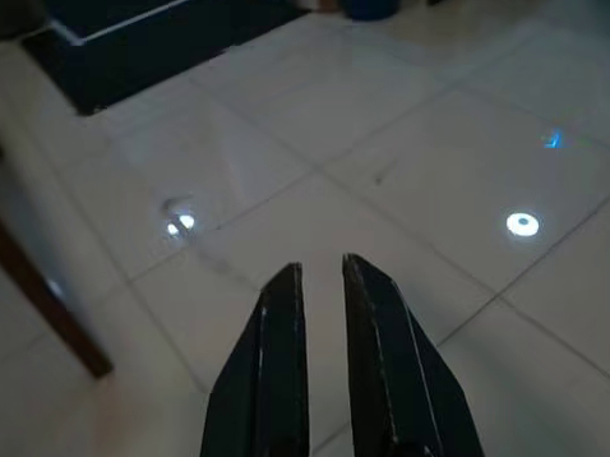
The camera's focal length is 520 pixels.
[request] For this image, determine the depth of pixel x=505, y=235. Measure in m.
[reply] roughly 1.116 m
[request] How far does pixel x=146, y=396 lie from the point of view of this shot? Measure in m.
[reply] roughly 0.936 m
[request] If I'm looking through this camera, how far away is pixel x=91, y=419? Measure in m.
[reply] roughly 0.918 m
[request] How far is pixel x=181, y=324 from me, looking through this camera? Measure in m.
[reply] roughly 1.032 m
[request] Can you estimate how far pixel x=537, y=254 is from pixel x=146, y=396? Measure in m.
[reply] roughly 0.803 m
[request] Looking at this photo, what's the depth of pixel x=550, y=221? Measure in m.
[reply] roughly 1.134 m
